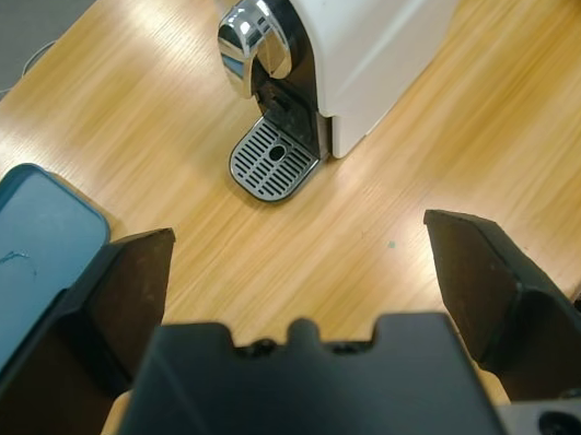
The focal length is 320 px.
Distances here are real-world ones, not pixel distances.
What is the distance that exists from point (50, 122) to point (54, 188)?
93mm

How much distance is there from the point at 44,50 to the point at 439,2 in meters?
1.83

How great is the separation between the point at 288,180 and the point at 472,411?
0.32m

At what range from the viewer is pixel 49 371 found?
0.07m

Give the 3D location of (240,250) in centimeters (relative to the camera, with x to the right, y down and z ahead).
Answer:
(-5.7, 3.8, 36.5)

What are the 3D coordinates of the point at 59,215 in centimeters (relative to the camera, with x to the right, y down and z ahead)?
(-27.9, -0.1, 40.3)

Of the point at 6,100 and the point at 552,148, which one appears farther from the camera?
the point at 6,100

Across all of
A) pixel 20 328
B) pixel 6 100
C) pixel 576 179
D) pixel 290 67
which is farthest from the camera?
pixel 6 100

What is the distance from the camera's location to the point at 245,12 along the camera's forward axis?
204mm

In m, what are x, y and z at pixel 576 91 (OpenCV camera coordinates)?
(0.318, -0.141, 0.361)

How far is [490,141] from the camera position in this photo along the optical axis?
35.9 cm

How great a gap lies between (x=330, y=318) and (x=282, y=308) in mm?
53

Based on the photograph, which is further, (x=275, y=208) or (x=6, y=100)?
(x=6, y=100)

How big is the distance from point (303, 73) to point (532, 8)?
1.151 ft

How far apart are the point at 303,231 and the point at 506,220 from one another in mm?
214

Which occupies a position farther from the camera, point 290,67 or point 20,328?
point 20,328

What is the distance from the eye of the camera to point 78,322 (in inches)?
2.89

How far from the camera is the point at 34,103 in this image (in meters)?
0.46

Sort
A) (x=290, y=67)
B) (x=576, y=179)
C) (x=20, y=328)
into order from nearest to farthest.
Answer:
(x=290, y=67) < (x=576, y=179) < (x=20, y=328)

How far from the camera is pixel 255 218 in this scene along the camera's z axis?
1.224 ft

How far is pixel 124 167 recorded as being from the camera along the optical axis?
0.41 metres

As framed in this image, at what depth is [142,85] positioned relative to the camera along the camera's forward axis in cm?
43.9

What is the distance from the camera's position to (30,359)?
63 millimetres
